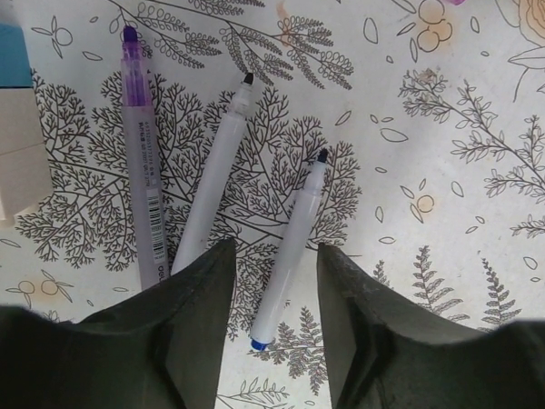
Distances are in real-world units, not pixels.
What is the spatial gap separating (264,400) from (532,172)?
6.07 inches

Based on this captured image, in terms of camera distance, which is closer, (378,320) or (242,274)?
(378,320)

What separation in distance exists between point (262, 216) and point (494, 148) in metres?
0.097

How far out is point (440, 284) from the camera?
0.169 meters

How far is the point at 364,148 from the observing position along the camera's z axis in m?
0.150

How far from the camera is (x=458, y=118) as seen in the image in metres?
0.149

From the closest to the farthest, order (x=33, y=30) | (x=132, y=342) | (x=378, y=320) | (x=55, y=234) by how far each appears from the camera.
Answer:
(x=132, y=342), (x=378, y=320), (x=33, y=30), (x=55, y=234)

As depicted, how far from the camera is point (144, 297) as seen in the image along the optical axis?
0.303ft

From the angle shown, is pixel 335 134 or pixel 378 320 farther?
pixel 335 134

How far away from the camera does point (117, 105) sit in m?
0.141

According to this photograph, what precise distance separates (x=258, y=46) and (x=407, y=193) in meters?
0.081

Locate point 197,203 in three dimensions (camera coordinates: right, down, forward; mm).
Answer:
(-28, 0, 145)

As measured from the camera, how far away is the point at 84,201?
0.492 feet

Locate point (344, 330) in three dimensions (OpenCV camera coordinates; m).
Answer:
(0.016, 0.028, 0.085)

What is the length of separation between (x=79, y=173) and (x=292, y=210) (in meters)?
0.082

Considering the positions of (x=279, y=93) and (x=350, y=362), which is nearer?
(x=350, y=362)

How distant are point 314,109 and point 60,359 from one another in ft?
0.404

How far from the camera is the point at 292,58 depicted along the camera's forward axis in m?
0.139

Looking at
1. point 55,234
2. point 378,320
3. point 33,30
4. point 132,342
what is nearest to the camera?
point 132,342

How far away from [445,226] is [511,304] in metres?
0.054

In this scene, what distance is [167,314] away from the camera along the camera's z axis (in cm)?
8.1

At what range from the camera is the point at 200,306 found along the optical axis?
91mm

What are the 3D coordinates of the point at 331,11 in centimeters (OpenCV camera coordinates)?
(2.1, -6.7, 13.6)
